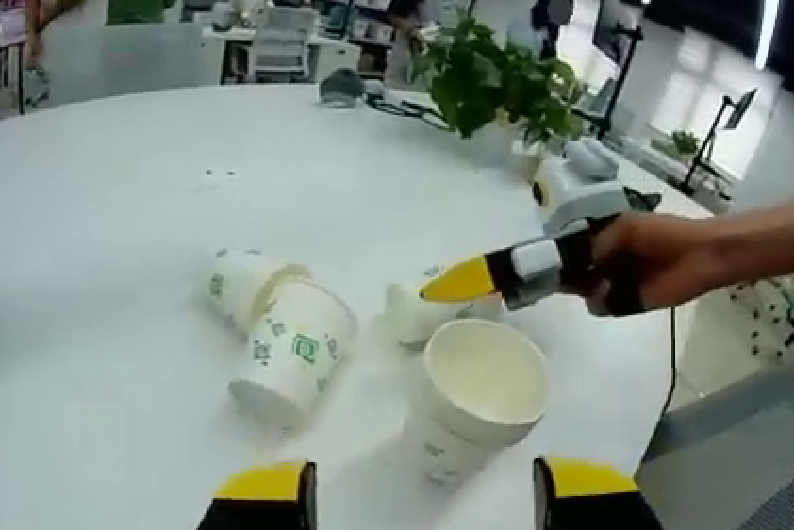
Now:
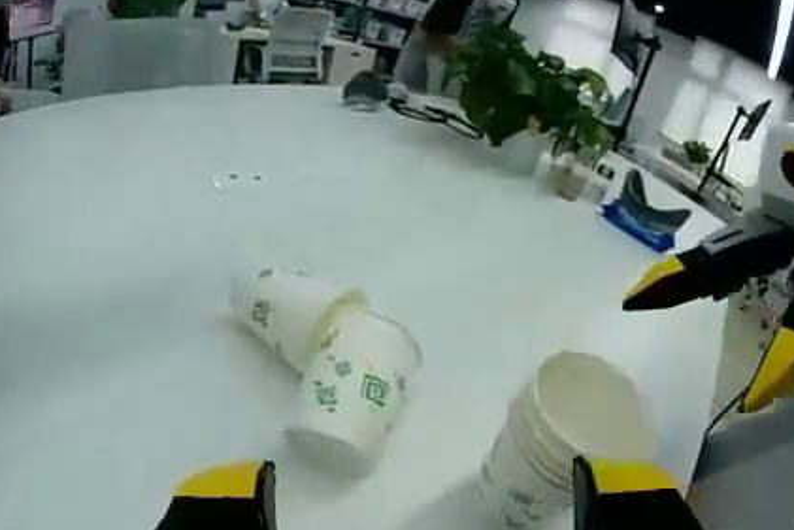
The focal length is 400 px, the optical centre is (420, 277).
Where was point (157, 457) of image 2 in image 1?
[125, 411]
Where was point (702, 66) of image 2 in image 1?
[690, 58]
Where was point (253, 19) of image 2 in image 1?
[237, 20]
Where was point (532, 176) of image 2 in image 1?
[502, 166]
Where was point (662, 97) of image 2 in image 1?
[651, 88]
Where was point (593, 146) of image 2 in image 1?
[563, 135]
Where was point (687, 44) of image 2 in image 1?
[675, 35]
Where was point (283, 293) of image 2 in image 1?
[235, 268]
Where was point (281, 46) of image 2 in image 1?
[267, 45]
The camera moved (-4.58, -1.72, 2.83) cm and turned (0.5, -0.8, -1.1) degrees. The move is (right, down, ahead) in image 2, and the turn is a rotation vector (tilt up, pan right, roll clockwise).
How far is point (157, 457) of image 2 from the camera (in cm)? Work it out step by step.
Same point in image 1: (125, 411)
Lens distortion: too large to triangulate
Estimated depth ≈ 18.5 cm
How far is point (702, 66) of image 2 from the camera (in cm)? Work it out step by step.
Same point in image 1: (690, 58)
Lens distortion: too large to triangulate
Estimated depth ≈ 374.5 cm
